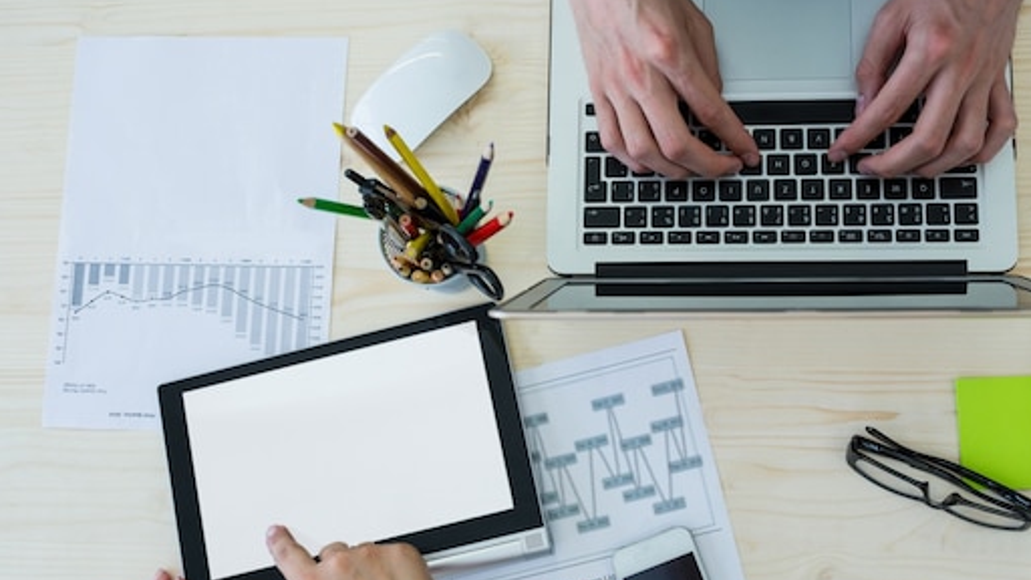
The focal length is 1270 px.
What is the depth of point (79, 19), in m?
0.94
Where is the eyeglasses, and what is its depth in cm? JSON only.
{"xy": [931, 468], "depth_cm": 86.1}
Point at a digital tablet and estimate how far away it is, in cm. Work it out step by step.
Position in the image: (349, 458)
Endpoints: (176, 506), (518, 413)
Apparent size = sqrt((518 - 176)^2 + (506 - 413)^2) = 354 px
Real size: about 24.6 cm
Distance = focal length * real size / apparent size = 1270 * 24.6 / 354 = 88.3 cm
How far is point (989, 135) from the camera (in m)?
0.85
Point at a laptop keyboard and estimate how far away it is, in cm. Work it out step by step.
Position in the image: (780, 190)
Endpoints: (586, 194), (977, 190)
Apparent size = sqrt((977 - 586)^2 + (194 - 190)^2) = 391 px
Real size: about 26.5 cm
Distance = focal length * real size / apparent size = 1270 * 26.5 / 391 = 86.1 cm
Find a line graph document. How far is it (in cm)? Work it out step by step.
Position in the image: (188, 218)
Endpoints: (103, 427), (260, 41)
Apparent size = sqrt((260 - 103)^2 + (427 - 41)^2) = 417 px
Real size: about 30.2 cm
Distance = focal length * real size / apparent size = 1270 * 30.2 / 417 = 92.0 cm
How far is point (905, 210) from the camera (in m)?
0.85
